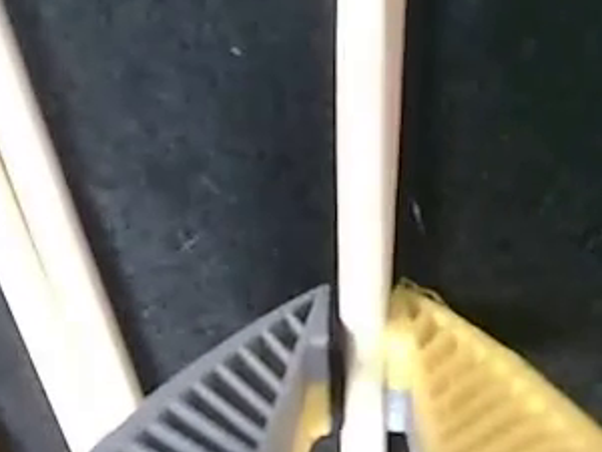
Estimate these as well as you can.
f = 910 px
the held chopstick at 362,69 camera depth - 0.114 meters
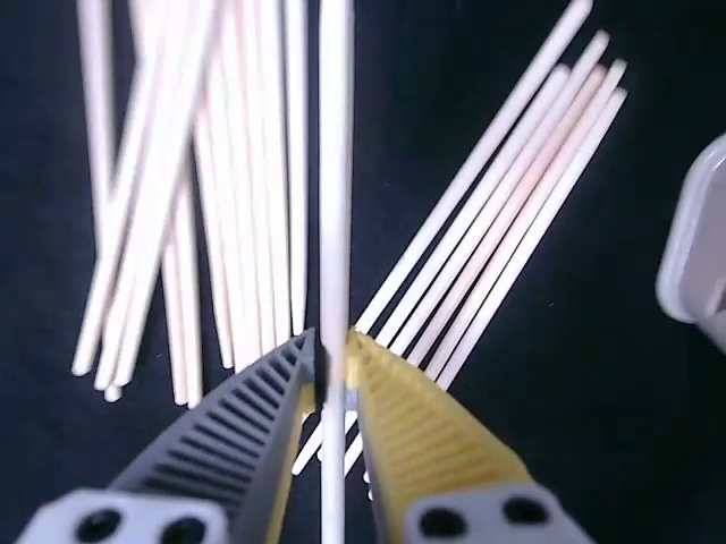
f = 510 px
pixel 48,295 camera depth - 0.200 meters
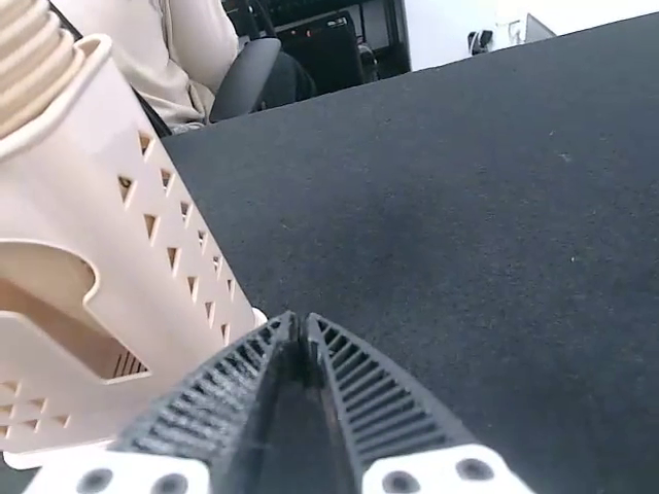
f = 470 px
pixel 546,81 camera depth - 0.321 meters
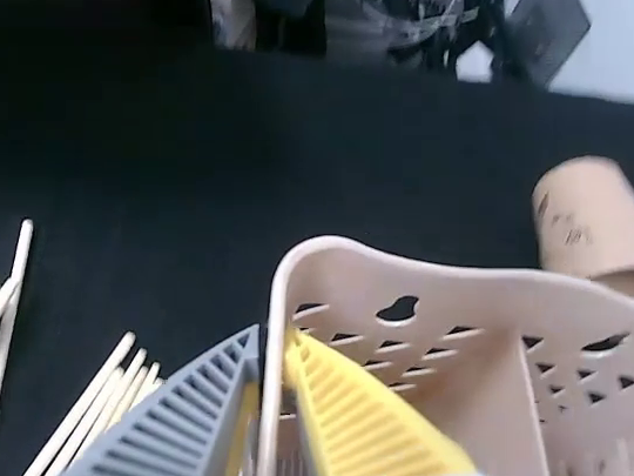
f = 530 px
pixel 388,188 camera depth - 0.355 meters
